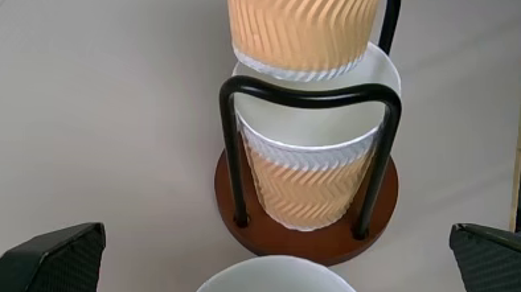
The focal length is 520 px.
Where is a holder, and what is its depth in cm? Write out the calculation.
Pixel: (332, 245)
Opposite edges: (217, 167), (397, 176)
Span in pixels = √((397 − 217)² + (176 − 167)²) = 180 px
Actual span ≈ 10.3 cm
Distance = focal length × actual span ÷ span in pixels = 520 × 10.3 ÷ 180 = 29.8 cm
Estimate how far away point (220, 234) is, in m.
0.294
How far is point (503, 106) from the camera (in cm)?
32.1
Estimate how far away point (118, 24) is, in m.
0.388
